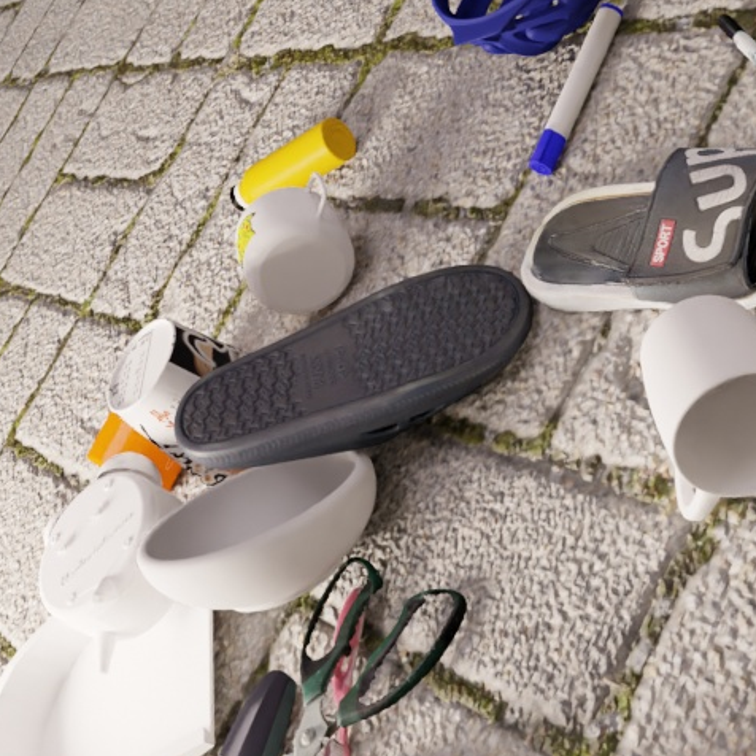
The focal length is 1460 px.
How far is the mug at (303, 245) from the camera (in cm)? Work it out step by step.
Edges: (312, 175), (312, 314)
True span ≈ 11.5 cm
Span in pixels = 314 − 175 = 139 px
Distance = focal length × true span ÷ span in pixels = 1460 × 11.5 ÷ 139 = 120.8 cm
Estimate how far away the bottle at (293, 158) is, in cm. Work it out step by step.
Edges: (234, 203), (351, 131)
True span ≈ 12.8 cm
Span in pixels = √((351 − 234)² + (203 − 131)²) = 137 px
Distance = focal length × true span ÷ span in pixels = 1460 × 12.8 ÷ 137 = 136.4 cm
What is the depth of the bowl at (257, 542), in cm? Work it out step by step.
Edges: (149, 584), (375, 470)
True span ≈ 17.8 cm
Span in pixels = √((375 − 149)² + (584 − 470)²) = 253 px
Distance = focal length × true span ÷ span in pixels = 1460 × 17.8 ÷ 253 = 102.7 cm
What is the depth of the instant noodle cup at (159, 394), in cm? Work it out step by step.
Edges: (190, 329), (135, 432)
True span ≈ 9.5 cm
Span in pixels = √((190 − 135)² + (432 − 329)²) = 117 px
Distance = focal length × true span ÷ span in pixels = 1460 × 9.5 ÷ 117 = 118.5 cm
